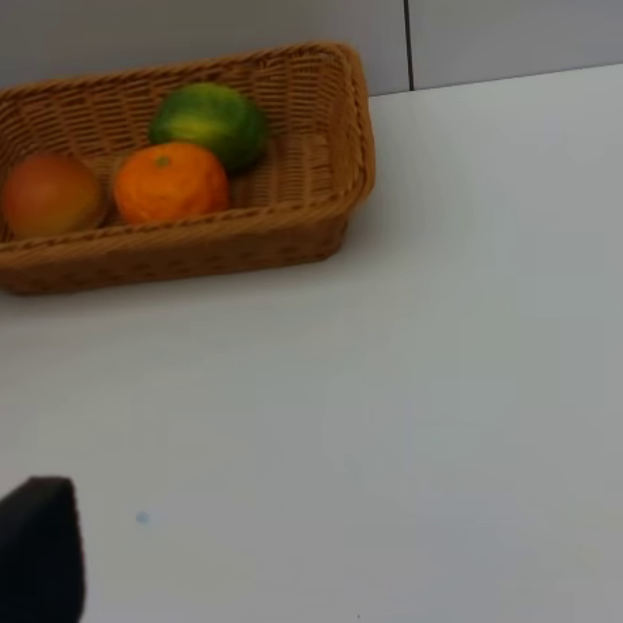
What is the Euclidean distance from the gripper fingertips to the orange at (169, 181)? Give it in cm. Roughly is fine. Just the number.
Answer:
43
